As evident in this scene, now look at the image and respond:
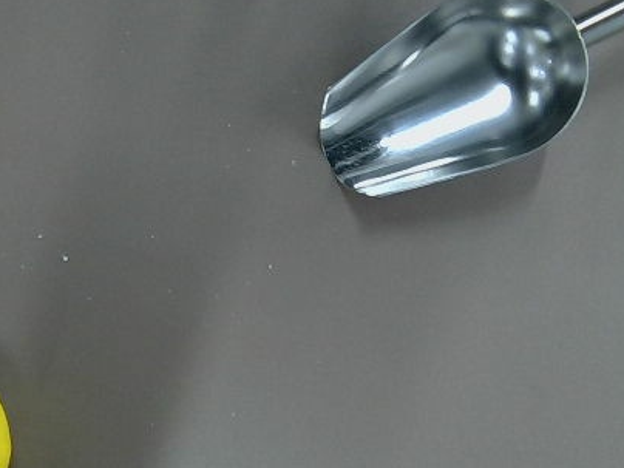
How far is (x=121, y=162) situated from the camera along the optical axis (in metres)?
0.416

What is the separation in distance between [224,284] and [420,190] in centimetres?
12.7

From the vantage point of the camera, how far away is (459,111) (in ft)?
1.343

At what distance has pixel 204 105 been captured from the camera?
1.385 feet

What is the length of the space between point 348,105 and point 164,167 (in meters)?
0.113

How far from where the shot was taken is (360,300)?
0.411 meters

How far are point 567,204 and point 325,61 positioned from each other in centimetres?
16.6

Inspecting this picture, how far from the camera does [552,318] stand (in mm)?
413

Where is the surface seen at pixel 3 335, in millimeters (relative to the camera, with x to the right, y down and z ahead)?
(-175, 58, 399)

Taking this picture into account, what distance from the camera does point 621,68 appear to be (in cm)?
43.5

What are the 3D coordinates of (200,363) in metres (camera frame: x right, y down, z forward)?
(-0.064, 0.074, 0.402)

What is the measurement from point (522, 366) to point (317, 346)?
11.8 cm

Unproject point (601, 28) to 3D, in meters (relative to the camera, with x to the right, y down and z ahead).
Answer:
(0.157, -0.111, 0.396)

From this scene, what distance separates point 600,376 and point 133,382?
266 mm

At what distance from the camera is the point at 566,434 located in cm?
40.5

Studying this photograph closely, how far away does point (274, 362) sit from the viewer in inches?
15.88

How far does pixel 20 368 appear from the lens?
39.7cm
